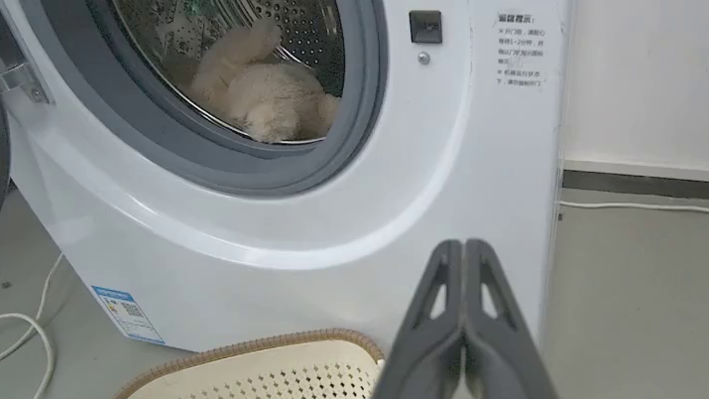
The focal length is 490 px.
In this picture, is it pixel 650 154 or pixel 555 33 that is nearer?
pixel 555 33

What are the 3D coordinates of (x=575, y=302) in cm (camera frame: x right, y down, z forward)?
(35.3, 16.1, 73.2)

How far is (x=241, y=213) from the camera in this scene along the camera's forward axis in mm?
567

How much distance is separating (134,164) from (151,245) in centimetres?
10.3

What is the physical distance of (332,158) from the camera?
0.475 m

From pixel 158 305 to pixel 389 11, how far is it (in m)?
0.534

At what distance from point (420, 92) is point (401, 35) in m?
0.045

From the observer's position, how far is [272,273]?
575 millimetres

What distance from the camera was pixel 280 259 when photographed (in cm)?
56.7

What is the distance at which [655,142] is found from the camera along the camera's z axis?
0.819 metres

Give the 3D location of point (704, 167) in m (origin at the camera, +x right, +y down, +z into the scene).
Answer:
(0.629, -0.068, 0.797)

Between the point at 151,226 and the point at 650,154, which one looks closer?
the point at 151,226

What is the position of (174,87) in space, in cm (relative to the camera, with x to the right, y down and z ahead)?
(-20.8, -12.9, 64.5)

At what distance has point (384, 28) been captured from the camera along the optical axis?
392mm

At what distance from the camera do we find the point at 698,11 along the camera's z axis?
0.695 meters

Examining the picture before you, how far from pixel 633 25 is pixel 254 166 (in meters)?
0.628

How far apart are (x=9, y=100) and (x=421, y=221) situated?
0.448m

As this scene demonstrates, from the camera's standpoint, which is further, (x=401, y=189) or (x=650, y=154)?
(x=650, y=154)

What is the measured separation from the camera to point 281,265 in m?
0.564

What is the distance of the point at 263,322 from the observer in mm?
642

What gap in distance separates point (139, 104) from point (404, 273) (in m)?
0.338

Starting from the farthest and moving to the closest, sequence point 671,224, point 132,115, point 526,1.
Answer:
point 671,224 > point 132,115 > point 526,1

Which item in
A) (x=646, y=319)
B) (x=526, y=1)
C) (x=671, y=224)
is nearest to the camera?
(x=526, y=1)
